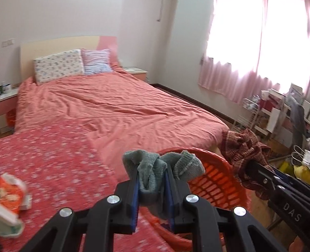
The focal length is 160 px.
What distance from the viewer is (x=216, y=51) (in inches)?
81.26

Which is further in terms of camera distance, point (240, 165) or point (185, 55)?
point (185, 55)

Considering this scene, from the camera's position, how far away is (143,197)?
3.78 inches

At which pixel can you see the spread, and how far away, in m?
(57,149), 0.321 m

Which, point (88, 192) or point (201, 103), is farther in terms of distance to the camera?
point (201, 103)

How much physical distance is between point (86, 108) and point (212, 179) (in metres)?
0.996

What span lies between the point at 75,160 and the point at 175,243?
0.258 m

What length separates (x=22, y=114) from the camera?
88.9 centimetres

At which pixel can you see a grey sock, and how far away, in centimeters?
(161, 166), 11.3 centimeters

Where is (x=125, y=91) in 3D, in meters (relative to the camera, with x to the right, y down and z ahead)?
(-0.281, -0.335, 1.455)

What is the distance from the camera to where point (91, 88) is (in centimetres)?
143.8

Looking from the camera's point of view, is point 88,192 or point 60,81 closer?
point 88,192

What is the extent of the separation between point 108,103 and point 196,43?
6.465 ft

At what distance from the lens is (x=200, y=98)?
8.414ft

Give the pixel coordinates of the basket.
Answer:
(214, 184)

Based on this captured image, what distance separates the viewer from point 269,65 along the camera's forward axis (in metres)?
1.532

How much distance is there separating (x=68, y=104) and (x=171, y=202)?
1.228m

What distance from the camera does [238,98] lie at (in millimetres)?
1974

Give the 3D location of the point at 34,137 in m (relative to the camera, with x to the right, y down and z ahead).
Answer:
(-0.338, 0.026, 0.341)

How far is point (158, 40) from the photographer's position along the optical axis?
2.677 metres
